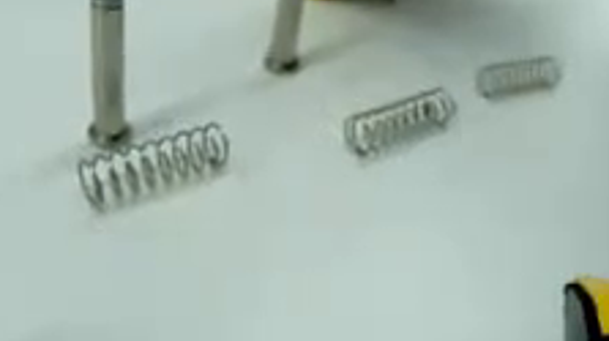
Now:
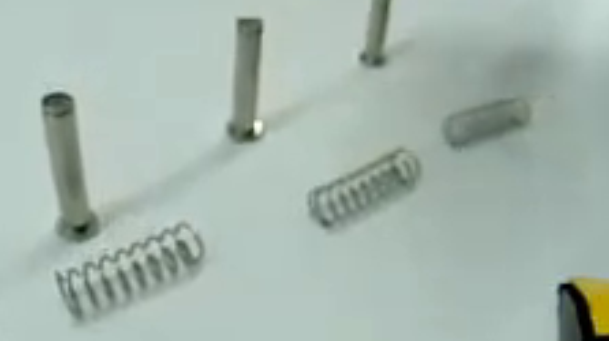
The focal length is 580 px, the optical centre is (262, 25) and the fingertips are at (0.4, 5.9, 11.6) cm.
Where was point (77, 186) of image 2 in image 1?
[116, 92]
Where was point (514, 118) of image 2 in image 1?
[544, 79]
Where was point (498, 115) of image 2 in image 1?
[529, 72]
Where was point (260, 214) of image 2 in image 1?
[292, 138]
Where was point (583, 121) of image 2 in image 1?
out of view
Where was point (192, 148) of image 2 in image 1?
[227, 77]
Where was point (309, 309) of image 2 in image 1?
[341, 230]
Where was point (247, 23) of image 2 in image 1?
out of view
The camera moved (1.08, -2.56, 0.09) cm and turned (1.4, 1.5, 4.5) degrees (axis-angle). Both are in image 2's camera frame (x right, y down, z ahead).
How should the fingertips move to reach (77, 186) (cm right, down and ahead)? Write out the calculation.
Match in image 1: (116, 92)
Lens distortion: too large to triangulate
Depth ≈ 19.2 cm
Right of the camera ≈ -6.5 cm
Down from the camera ≈ 5.7 cm
From the fingertips = (right, down, depth) - fingertips = (-6.5, 5.7, 19.2) - (0.4, 5.9, 11.6) = (-6.9, -0.2, 7.6) cm
Between the fingers? no
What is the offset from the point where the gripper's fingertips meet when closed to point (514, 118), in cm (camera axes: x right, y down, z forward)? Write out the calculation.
Match in image 1: (544, 79)
Lens distortion: too large to triangulate
Depth ≈ 28.3 cm
Right of the camera ≈ 13.3 cm
Down from the camera ≈ 4.9 cm
From the fingertips = (right, down, depth) - fingertips = (13.3, 4.9, 28.3) - (0.4, 5.9, 11.6) = (12.9, -1.0, 16.7) cm
Between the fingers? no
